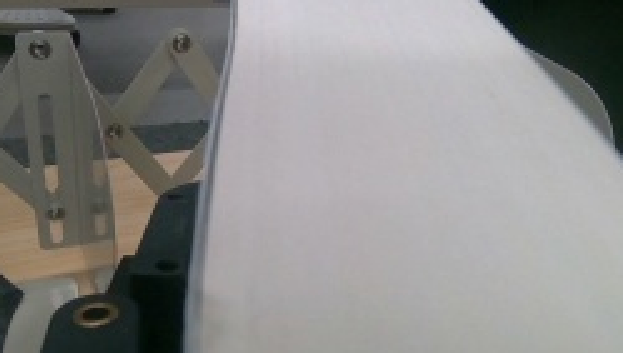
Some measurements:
what depth is the point at <68, 21> at
Use feet. Answer: 5.8
Find the depth of the point at <569, 21>. Use feet. Answer: 4.5
Estimate depth: the point at <76, 78>. Use feet. Answer: 0.8
Find the distance between the point at <76, 23> and the point at <18, 93>. Use feet. Answer: 6.4
Who is nearer to the camera, the point at <18, 93> or the point at <208, 78>? Answer: point at <18, 93>
depth from camera for the point at <549, 16>
Use feet. Answer: 4.7
What's the distance from my viewpoint to the point at <76, 23>? Use feet. Answer: 6.4
What's the length of the vector from the point at <68, 21> to the point at <549, 16>? Use feet. Answer: 4.8
